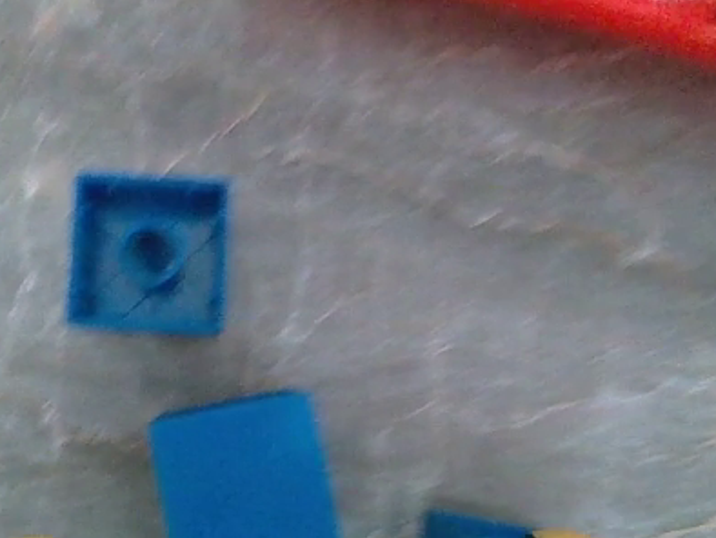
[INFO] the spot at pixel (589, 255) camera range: 19 cm
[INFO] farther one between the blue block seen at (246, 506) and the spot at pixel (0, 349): the spot at pixel (0, 349)
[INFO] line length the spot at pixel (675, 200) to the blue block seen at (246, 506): 14 cm
